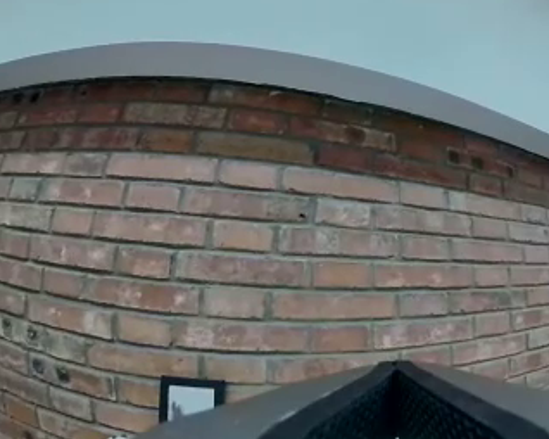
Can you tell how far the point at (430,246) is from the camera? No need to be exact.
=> 461 mm
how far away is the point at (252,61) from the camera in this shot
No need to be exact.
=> 445 mm
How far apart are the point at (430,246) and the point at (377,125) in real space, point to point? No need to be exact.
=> 292 mm
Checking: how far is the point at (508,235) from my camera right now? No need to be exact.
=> 449 mm
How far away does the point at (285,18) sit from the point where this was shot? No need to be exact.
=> 425 mm
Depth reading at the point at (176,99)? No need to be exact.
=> 559 mm
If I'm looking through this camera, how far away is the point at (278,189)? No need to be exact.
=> 506 mm
